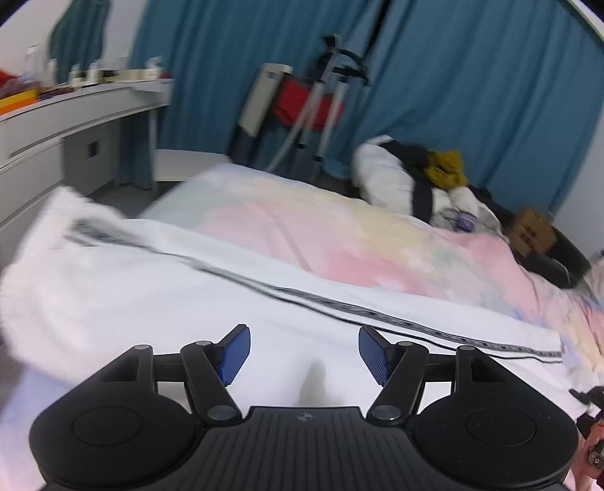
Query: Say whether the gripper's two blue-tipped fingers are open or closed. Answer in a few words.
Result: Open, with a gap between them
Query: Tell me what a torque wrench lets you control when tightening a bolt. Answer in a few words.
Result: How much twisting force is applied
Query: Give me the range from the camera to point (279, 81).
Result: about 1.042 m
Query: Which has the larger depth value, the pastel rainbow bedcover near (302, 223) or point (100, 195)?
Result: point (100, 195)
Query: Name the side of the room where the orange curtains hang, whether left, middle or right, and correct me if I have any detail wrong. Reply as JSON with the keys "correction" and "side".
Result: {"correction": "The curtains are blue, not orange.", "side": "They hang across the back, from the left to the right."}
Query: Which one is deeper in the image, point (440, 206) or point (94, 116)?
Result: point (440, 206)
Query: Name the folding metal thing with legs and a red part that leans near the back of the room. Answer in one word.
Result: Ladder
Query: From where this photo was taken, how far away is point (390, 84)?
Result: about 1.369 m
